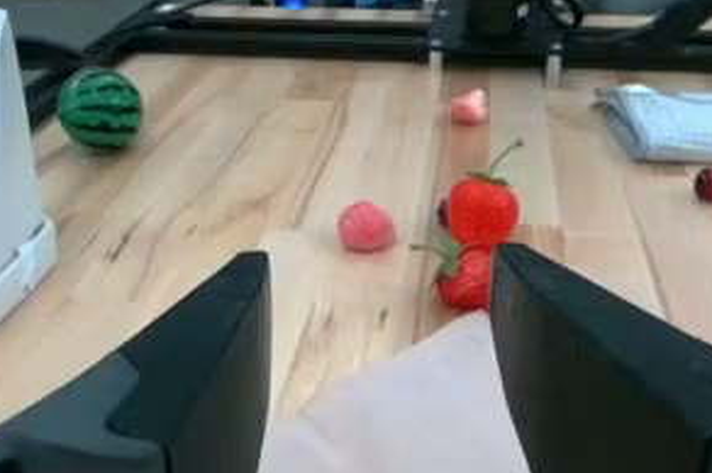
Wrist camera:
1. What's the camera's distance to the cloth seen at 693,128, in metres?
0.557 m
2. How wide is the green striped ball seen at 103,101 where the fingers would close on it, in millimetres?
59 mm
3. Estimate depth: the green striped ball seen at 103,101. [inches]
22.5 in
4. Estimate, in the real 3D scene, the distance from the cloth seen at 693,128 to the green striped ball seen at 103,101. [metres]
0.422 m
